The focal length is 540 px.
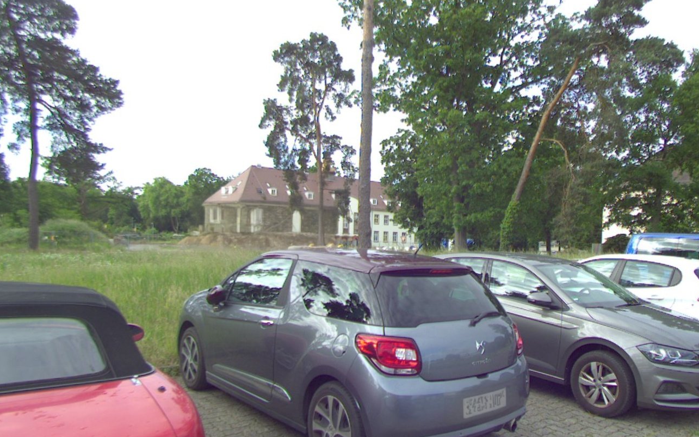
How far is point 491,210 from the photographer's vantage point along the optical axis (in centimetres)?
4281

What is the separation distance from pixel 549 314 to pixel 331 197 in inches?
1935

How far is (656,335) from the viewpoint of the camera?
4.68 metres

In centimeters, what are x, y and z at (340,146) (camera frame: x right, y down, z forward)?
(-71, -683, 5449)

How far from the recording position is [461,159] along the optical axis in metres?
41.6

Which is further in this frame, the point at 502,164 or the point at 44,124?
the point at 44,124

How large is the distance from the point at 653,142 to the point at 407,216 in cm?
3250

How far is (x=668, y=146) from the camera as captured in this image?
4668cm

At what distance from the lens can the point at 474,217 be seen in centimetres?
4160

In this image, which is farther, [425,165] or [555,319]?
[425,165]

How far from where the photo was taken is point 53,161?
140ft

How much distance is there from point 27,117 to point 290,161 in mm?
22732

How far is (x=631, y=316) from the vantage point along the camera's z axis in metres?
4.99

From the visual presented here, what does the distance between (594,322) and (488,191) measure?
124 feet

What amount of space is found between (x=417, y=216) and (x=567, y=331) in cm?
6577

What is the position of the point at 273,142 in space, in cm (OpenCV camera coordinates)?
(-738, -723, 5476)

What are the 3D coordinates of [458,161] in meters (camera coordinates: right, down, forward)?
(8.53, -4.27, 41.83)

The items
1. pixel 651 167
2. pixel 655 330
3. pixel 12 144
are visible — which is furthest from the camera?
pixel 651 167

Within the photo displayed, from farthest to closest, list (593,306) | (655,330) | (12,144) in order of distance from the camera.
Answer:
(12,144) → (593,306) → (655,330)

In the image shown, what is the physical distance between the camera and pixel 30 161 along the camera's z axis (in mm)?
40623

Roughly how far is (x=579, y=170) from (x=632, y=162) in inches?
325

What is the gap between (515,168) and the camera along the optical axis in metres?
42.8

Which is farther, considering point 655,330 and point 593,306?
point 593,306
